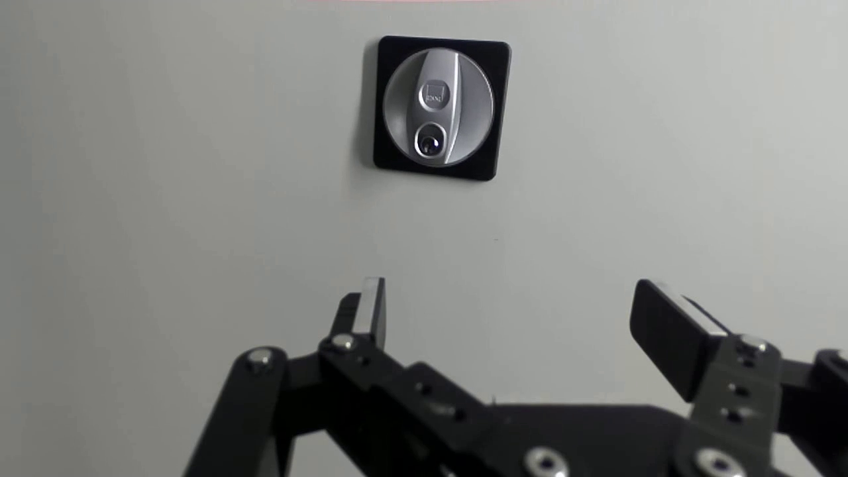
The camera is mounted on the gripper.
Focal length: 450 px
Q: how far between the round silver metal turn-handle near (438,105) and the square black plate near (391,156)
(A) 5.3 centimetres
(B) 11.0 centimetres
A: A
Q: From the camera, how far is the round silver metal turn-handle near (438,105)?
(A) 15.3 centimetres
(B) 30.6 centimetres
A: B
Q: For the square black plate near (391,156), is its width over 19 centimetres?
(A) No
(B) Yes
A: A
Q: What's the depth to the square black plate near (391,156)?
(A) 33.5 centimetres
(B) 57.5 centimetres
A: A
